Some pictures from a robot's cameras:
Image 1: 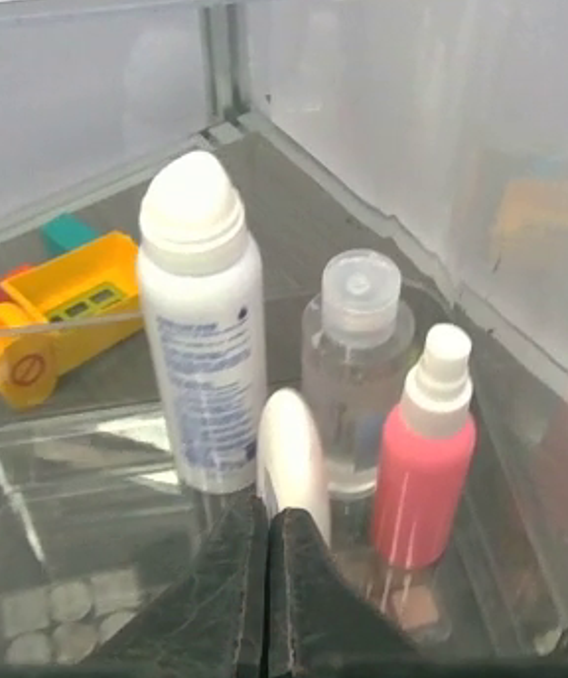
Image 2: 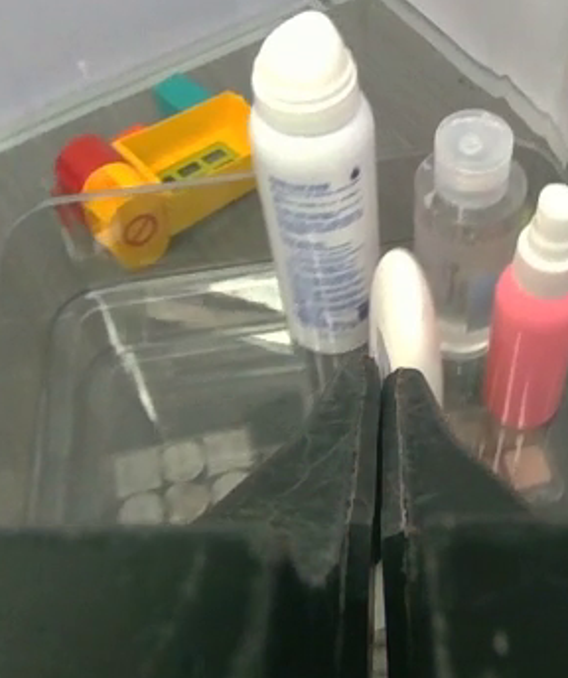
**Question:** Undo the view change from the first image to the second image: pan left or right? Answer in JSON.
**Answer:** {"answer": "right"}

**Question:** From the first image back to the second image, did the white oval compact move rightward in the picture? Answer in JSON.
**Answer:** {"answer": "yes"}

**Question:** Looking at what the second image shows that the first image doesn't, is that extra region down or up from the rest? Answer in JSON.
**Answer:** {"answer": "down"}

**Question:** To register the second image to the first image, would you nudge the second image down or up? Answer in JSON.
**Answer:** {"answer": "down"}

